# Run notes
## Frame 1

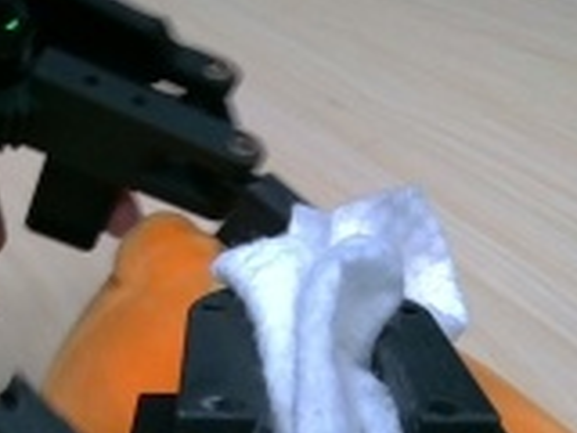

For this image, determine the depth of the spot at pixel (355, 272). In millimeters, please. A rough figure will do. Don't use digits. ninety-seven millimetres
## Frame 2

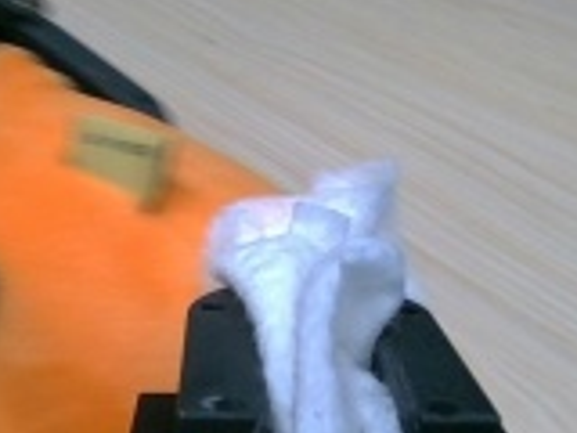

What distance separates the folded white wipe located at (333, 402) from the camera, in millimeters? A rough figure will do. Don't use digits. eighty-one millimetres
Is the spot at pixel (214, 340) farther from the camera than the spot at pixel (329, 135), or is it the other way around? the spot at pixel (329, 135)
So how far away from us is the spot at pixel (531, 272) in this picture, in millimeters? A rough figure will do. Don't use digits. two hundred ninety-five millimetres
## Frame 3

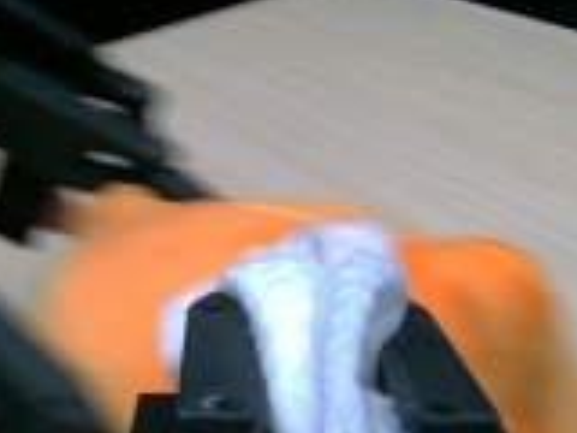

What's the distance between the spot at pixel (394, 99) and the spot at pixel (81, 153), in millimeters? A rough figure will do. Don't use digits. three hundred forty-nine millimetres
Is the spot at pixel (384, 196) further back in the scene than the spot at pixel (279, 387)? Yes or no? yes
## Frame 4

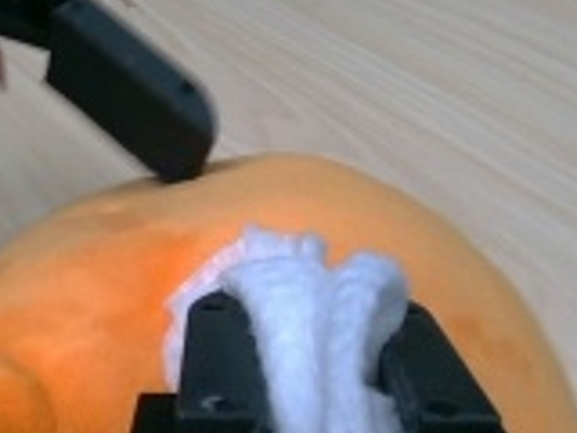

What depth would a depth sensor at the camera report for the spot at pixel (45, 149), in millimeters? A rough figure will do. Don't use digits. three hundred twenty-six millimetres
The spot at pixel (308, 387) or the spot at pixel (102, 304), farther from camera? the spot at pixel (102, 304)
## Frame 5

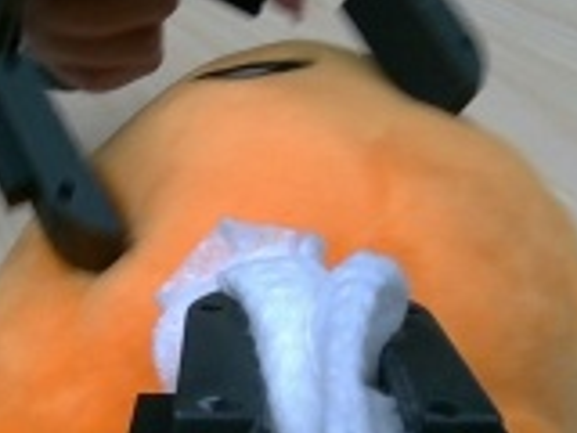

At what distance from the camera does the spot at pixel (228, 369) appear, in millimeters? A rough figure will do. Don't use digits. eighty-one millimetres
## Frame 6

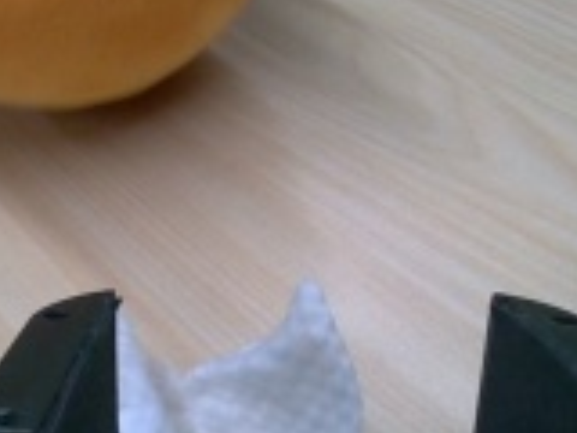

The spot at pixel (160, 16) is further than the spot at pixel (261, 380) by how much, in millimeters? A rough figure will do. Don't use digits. seventy millimetres
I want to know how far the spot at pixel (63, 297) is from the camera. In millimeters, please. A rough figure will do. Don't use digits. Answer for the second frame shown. one hundred seven millimetres
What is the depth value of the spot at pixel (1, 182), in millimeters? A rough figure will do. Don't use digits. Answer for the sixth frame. two hundred twenty-one millimetres
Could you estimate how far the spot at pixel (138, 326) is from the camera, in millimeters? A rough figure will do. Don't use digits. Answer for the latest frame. one hundred eighty-four millimetres
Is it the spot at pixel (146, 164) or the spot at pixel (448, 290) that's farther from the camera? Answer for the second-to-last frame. the spot at pixel (146, 164)
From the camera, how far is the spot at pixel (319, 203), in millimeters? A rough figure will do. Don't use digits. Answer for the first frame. three hundred sixty-five millimetres
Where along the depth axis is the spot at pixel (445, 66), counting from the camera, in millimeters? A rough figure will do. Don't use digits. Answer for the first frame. four hundred ninety-two millimetres
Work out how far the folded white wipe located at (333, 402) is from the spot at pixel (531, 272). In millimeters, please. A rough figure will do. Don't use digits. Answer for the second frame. two hundred twenty-nine millimetres
